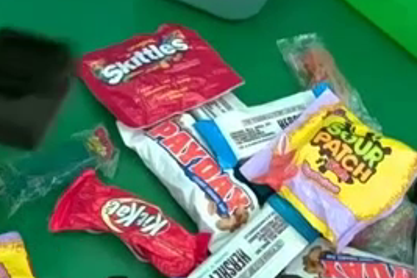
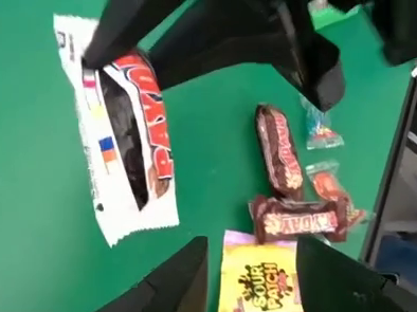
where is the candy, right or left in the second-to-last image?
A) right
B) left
B
